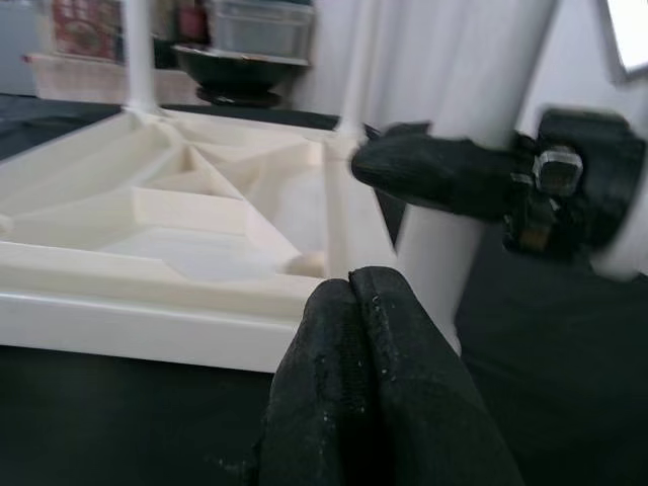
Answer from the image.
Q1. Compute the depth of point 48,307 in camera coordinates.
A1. Estimated at 19.2 cm.

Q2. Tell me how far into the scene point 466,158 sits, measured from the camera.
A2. I'd estimate 15.7 cm.

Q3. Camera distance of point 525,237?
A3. I'd estimate 16.3 cm.

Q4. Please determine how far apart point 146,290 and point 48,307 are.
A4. Roughly 4.4 cm in a straight line.

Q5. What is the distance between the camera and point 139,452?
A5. Roughly 16.7 cm from the viewpoint.

